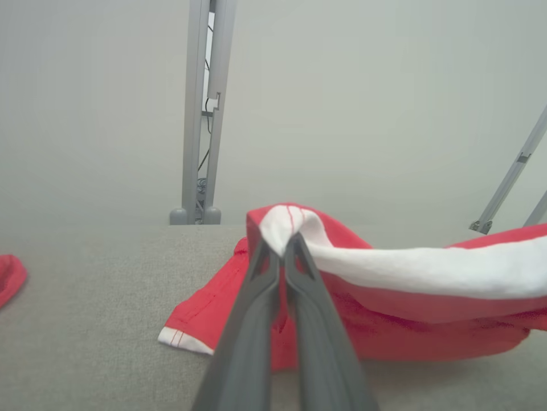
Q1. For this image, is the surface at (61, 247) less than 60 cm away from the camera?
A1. yes

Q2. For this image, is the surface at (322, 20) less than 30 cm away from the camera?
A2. no

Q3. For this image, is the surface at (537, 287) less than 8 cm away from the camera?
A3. no

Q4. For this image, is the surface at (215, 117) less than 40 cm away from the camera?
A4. no

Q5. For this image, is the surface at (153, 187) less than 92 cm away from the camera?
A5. yes

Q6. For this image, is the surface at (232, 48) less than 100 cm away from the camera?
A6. yes

